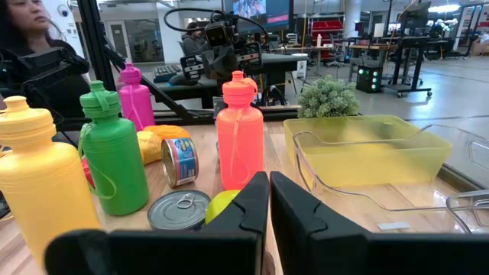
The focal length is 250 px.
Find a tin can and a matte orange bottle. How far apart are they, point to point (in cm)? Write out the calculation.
Tin can: pixel (179, 152), depth ≈ 41.1 cm
Matte orange bottle: pixel (43, 179), depth ≈ 24.9 cm
Difference across the image ≈ 9.8 cm
Depth difference = 41.1 − 24.9 = 16.2 cm
Distance = √(difference across the image² + depth difference²) = √(9.8² + 16.2²) = 18.9 cm
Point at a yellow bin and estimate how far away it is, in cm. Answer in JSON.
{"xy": [364, 150], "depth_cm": 39.7}
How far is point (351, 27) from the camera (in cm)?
510.2
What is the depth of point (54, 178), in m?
0.257
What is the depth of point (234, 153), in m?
0.351
